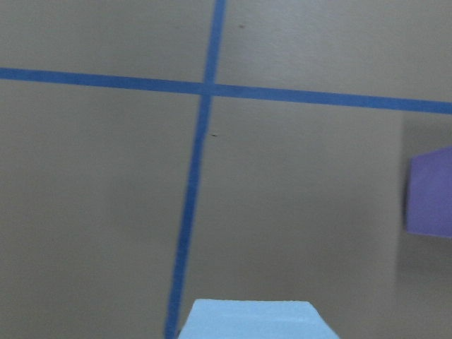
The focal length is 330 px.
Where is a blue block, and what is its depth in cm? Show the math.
Pixel: (214, 319)
Edges: (188, 319), (322, 319)
Apparent size = 322 - 188 = 134 px
True size ~ 5.8 cm
Distance = focal length * true size / apparent size = 330 * 5.8 / 134 = 14.3 cm
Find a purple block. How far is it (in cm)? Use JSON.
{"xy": [429, 211], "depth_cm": 21.4}
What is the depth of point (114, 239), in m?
0.254
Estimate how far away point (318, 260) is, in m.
0.249
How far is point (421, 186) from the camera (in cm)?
22.7
